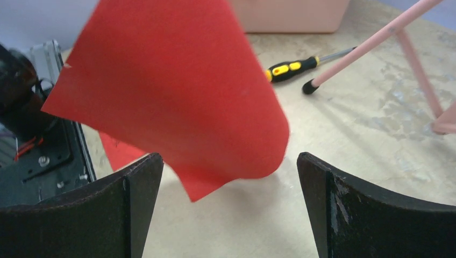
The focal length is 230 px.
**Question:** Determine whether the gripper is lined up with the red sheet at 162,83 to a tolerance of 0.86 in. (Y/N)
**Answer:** N

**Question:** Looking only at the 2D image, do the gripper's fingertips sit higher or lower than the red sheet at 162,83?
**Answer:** lower

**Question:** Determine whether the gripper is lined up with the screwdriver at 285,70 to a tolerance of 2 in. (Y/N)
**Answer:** N

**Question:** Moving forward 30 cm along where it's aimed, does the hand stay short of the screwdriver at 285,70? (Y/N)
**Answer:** N

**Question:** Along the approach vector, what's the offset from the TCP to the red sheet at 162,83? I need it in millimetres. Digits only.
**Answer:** 44

